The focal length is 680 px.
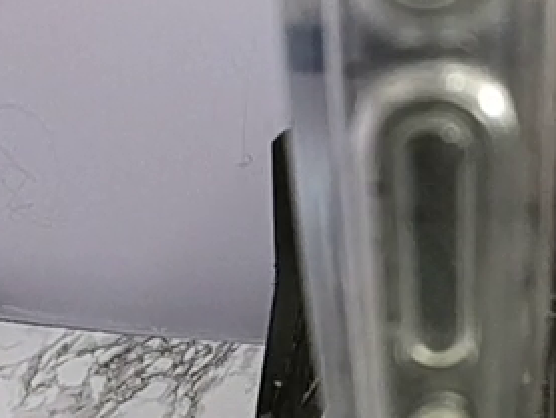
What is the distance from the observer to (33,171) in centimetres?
80.6

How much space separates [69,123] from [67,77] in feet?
0.178

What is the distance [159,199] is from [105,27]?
0.661ft

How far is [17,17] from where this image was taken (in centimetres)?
73.3

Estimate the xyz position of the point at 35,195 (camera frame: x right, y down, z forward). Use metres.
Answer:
(-0.306, -0.015, 0.818)

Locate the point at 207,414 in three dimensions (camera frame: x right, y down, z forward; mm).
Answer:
(-70, 188, 611)

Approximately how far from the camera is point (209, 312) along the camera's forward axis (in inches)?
32.06

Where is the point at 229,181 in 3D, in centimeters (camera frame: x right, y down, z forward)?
(-5.3, -2.9, 74.0)

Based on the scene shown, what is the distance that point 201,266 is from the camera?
79.1cm

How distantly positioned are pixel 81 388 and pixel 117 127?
11.17 inches

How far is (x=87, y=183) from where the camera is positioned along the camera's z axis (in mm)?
791

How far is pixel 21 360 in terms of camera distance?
71.8 centimetres

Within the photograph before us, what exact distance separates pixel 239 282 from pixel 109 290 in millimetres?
181

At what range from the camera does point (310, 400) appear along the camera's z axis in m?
0.131

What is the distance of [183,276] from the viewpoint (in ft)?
2.637

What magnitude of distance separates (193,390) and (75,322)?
0.990ft

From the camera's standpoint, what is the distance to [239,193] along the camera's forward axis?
742mm
